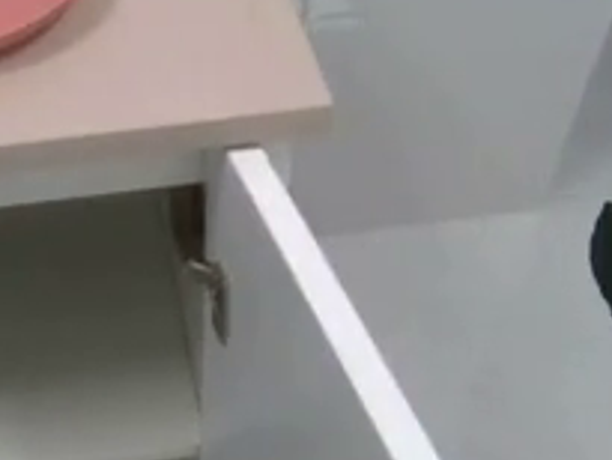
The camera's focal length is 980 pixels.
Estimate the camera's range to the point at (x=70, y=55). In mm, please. 490 mm
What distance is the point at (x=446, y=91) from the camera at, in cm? 136.7 cm
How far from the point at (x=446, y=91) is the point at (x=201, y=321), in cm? 78.4 cm
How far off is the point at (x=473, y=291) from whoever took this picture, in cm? 142.8 cm
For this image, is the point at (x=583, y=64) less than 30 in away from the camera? No
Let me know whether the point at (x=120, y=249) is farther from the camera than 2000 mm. No
